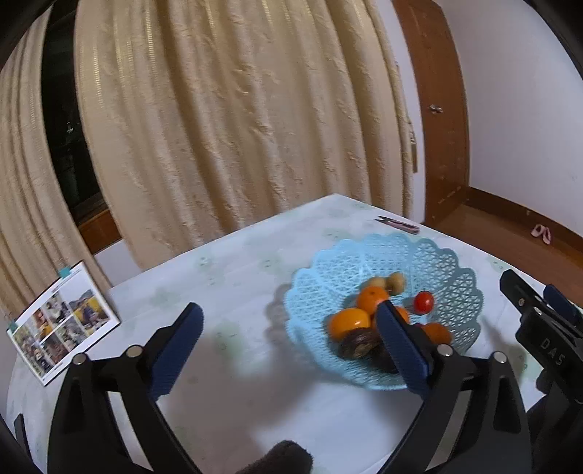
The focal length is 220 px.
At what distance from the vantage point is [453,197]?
161.5 cm

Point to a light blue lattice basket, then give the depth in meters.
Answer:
(452, 266), 0.217 meters

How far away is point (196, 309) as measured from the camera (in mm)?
102

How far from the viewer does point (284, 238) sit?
17.92 inches

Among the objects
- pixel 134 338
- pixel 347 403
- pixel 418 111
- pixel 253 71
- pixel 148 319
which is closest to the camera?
pixel 347 403

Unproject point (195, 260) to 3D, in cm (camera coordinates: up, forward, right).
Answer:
(-4.2, 44.0, -19.6)

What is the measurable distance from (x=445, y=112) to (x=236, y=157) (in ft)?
5.287

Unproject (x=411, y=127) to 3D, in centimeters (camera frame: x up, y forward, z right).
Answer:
(65.2, 103.6, 70.8)

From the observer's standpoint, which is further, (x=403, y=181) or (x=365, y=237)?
(x=403, y=181)

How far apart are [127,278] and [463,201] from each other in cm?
270.0

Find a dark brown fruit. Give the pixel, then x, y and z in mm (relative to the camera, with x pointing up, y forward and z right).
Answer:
(359,345), at (-95, 181, 64)

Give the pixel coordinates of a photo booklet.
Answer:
(62, 321)

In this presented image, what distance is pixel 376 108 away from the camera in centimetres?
72.8

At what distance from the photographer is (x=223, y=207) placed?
0.658 metres

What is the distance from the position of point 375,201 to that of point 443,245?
2.142ft

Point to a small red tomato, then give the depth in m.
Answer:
(423, 302), 0.217 m

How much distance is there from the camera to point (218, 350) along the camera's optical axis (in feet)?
0.822

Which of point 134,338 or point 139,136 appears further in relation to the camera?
point 139,136

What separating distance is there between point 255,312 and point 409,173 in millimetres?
926

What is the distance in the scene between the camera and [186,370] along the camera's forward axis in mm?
229

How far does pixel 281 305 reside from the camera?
0.302 metres
